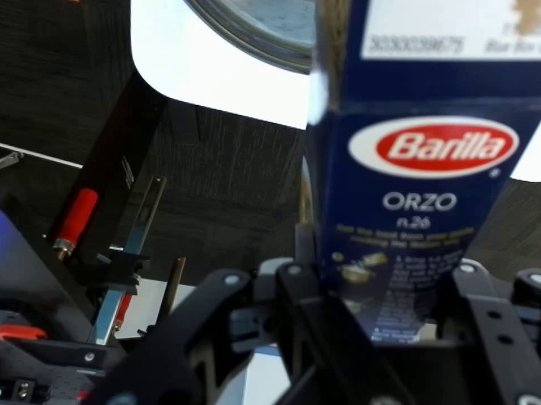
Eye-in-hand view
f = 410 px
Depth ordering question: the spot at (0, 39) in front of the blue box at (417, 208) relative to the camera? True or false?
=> false
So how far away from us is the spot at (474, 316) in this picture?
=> about 9.4 cm
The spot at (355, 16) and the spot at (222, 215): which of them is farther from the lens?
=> the spot at (222, 215)
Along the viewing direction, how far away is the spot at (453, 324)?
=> about 10.9 cm
